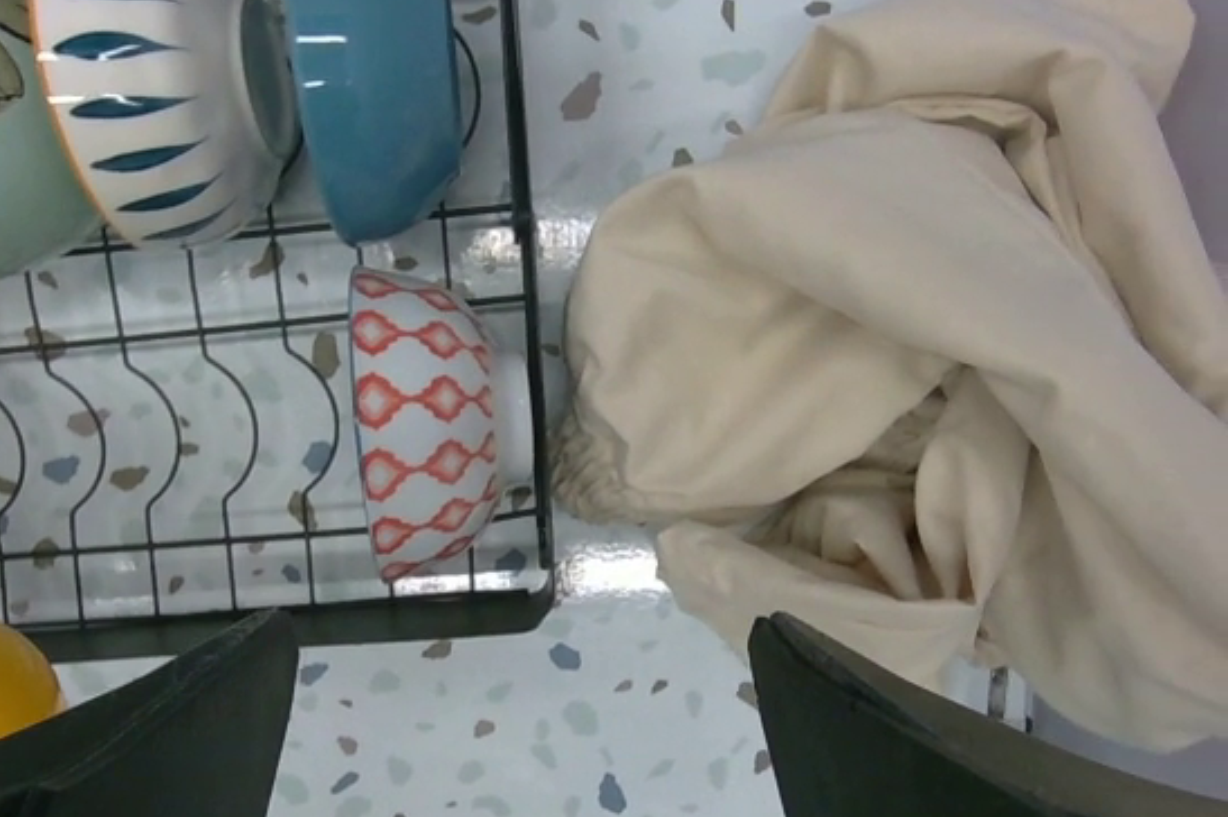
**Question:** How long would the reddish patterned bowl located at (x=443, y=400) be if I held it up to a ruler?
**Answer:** 9.4 cm

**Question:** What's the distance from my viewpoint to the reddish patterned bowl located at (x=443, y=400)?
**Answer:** 28.2 cm

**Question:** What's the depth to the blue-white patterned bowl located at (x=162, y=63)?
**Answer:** 26.4 cm

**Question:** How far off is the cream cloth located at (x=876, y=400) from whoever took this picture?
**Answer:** 30.9 cm

